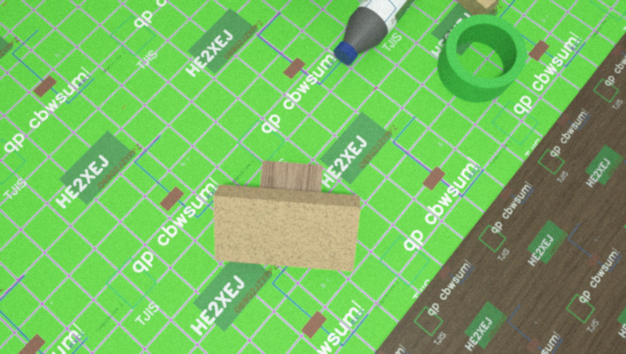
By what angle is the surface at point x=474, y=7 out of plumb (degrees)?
About 0°

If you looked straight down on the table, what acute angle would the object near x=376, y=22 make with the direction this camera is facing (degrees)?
About 38°

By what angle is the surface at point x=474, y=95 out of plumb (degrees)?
About 0°

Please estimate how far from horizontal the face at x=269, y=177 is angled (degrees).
About 0°

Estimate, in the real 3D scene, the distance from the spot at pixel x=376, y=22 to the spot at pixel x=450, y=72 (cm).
About 11.2 centimeters

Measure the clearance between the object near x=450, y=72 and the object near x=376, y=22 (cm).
About 6.5 centimeters

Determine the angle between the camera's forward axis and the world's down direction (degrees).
About 14°

